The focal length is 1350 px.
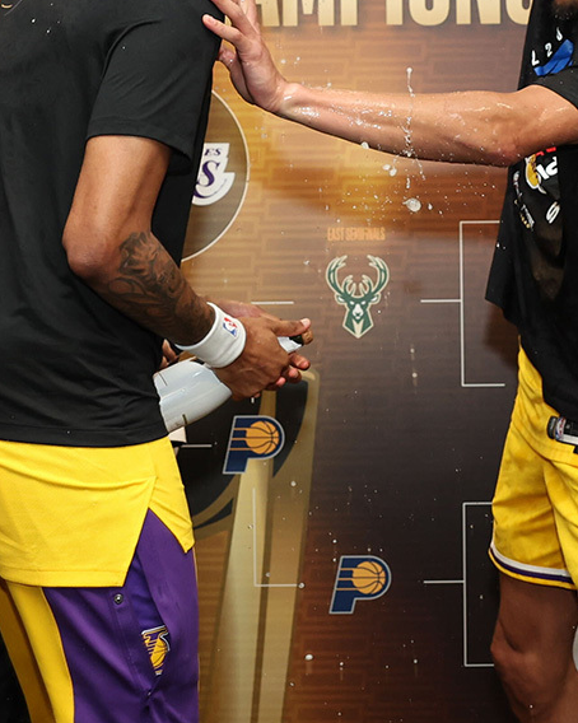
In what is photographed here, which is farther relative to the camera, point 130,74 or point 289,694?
point 289,694

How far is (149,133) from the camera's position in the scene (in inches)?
67.2

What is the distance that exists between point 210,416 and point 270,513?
0.95 ft

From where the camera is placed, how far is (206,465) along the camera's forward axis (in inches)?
135

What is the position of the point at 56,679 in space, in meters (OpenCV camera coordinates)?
(-0.31, 0.42, 1.80)

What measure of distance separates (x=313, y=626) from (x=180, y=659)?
1.61 m

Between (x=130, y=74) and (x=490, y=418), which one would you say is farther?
(x=490, y=418)

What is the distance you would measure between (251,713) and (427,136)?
1931 mm

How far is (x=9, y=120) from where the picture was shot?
1806mm

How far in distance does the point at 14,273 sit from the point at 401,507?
180 centimetres

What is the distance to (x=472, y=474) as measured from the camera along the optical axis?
11.1 ft

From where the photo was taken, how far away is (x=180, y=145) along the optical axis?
1.73 m

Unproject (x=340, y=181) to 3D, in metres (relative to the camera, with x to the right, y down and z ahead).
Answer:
(0.13, -0.45, 3.40)

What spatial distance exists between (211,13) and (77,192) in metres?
0.31

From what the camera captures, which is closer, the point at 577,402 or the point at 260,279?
the point at 577,402

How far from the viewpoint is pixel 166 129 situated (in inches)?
67.7

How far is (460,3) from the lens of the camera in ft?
11.0

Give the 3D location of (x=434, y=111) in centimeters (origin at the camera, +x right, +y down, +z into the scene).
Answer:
(22, -37, 199)

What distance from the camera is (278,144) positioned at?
135 inches

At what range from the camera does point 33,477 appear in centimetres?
178

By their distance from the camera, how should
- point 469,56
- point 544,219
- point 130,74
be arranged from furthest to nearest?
1. point 469,56
2. point 544,219
3. point 130,74

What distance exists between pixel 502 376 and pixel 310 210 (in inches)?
25.2

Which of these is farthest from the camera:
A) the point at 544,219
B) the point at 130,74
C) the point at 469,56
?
the point at 469,56
